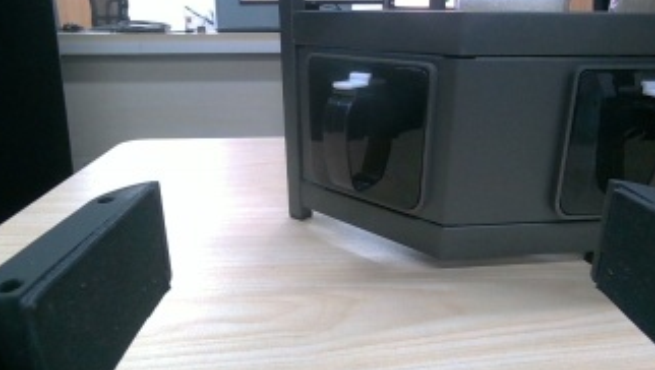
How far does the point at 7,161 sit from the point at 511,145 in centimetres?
141.9

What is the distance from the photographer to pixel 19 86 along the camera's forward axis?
1.212 meters

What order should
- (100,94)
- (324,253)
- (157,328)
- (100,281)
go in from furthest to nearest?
(100,94) → (324,253) → (157,328) → (100,281)

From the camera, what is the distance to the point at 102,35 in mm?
1444

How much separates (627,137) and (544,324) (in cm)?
12.5

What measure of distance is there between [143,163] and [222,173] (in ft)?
0.360

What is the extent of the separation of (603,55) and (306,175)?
0.216 metres

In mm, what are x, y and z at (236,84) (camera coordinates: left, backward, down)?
(318, -1551, -355)

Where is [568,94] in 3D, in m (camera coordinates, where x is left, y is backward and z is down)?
(-0.142, -0.255, -0.053)

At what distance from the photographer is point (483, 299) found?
0.259 metres

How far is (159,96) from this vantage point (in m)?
1.539

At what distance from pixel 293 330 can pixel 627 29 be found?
250 mm

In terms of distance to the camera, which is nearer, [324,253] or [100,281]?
[100,281]

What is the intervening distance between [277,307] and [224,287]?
0.040m

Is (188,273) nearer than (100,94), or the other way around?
(188,273)

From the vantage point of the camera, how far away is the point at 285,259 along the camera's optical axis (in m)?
0.309

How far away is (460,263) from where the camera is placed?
30.0cm

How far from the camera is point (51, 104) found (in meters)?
1.253

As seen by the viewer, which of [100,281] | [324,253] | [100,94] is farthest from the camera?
[100,94]

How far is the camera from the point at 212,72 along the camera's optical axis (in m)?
1.530

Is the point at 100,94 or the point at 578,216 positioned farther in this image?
the point at 100,94

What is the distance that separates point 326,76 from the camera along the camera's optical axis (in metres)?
0.312

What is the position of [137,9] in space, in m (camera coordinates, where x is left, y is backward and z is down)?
(1.137, -2.616, -1.054)
